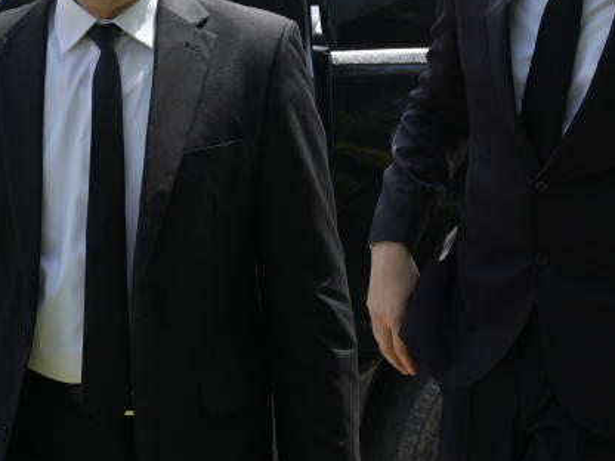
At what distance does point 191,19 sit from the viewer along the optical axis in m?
2.22

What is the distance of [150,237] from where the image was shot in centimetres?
209

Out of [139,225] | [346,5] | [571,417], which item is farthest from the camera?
[346,5]

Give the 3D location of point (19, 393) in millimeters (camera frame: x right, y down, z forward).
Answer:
(-385, 219, 2111)

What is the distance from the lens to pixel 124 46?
219cm

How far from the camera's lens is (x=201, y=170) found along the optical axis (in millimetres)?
2136

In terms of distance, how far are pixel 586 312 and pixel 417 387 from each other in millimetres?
1275

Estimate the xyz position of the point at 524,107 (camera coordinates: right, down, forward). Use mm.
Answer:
(339, -194, 2512)

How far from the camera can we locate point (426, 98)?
2804mm

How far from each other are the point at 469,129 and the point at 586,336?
46 cm

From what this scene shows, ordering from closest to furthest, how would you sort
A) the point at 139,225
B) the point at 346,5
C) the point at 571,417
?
the point at 139,225 < the point at 571,417 < the point at 346,5

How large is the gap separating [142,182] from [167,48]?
0.66 ft

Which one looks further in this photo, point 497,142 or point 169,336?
point 497,142

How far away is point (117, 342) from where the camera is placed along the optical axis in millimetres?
2113

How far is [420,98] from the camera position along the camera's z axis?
2.82 metres

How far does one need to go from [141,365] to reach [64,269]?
167mm

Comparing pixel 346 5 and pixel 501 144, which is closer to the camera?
pixel 501 144

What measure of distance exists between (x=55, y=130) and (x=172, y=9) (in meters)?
0.24

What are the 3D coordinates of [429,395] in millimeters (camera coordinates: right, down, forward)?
(282, 382, 3718)

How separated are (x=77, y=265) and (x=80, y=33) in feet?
1.06

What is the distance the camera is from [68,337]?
83.8 inches

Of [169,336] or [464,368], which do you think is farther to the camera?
[464,368]

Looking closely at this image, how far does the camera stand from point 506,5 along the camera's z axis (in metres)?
2.53
